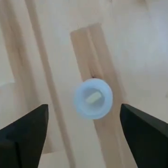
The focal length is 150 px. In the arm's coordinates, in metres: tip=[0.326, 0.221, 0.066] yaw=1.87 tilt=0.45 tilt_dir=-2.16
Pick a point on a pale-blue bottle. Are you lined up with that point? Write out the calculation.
Pale-blue bottle: pixel (93, 98)
Where the gripper would land: (89, 108)
Error right in the picture ≈ 0.003 m
Error up in the picture ≈ 0.007 m
Picture right, in the arm's axes = (cos(yaw), sin(yaw)) = (cos(1.87), sin(1.87)) = (-0.295, 0.956)
Picture up, in the arm's axes = (-sin(yaw), cos(yaw)) = (-0.956, -0.295)
Move = error right × picture right + error up × picture up = 0.003 × (-0.295, 0.956) + 0.007 × (-0.956, -0.295) = (-0.008, 0.001) m
Target = tip + move = (0.326, 0.221) + (-0.008, 0.001) = (0.318, 0.222) m
Length of the move = √((-0.008)² + 0.001²) = 0.008 m
Lined up (within 0.02 m)? 0.008 < 0.02, so yes
